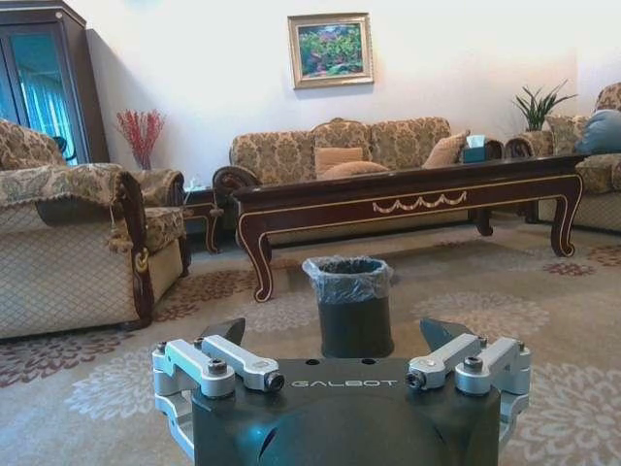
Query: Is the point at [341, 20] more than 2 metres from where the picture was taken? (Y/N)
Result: Y.
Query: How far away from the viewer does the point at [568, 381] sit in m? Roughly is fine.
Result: 0.9 metres.
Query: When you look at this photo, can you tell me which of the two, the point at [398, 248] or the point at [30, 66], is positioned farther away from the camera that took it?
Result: The point at [30, 66].
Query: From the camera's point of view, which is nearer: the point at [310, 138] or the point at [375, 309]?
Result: The point at [375, 309].
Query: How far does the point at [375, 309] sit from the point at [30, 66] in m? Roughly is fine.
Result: 3.5 metres.
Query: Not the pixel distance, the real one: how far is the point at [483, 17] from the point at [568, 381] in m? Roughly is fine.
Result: 4.0 metres.
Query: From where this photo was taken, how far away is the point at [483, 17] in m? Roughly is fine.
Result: 3.8 metres.
